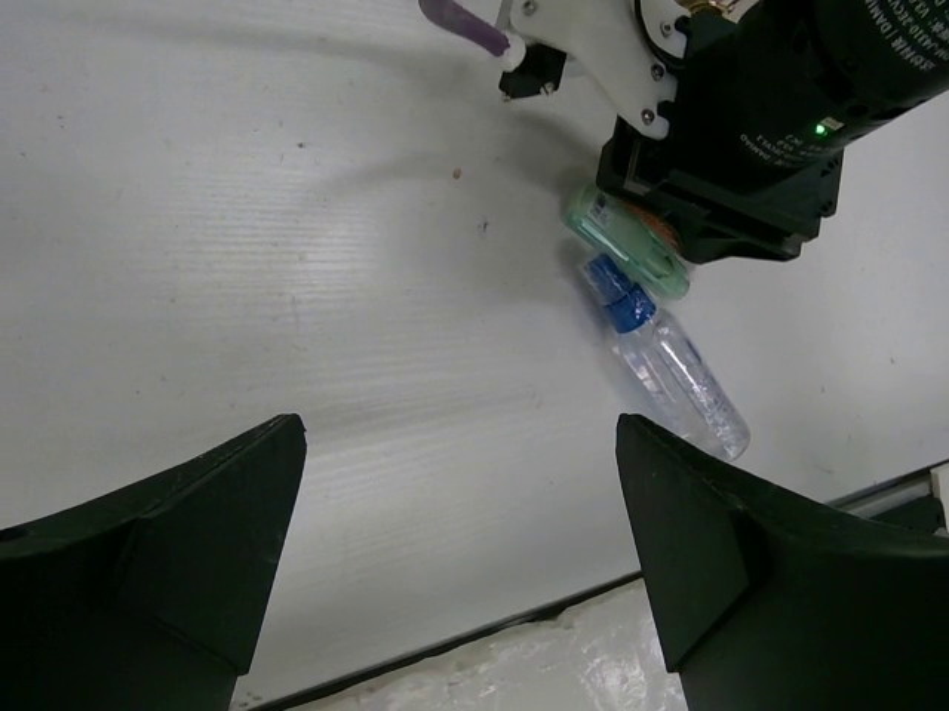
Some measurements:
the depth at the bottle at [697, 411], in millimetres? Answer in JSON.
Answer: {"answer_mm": 292}
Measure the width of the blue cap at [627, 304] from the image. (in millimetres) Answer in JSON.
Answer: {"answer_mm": 18}
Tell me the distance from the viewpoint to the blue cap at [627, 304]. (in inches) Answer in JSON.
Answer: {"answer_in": 11.1}
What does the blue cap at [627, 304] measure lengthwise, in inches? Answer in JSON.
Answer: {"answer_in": 1.6}
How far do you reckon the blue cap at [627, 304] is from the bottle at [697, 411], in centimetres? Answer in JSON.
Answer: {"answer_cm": 6.6}
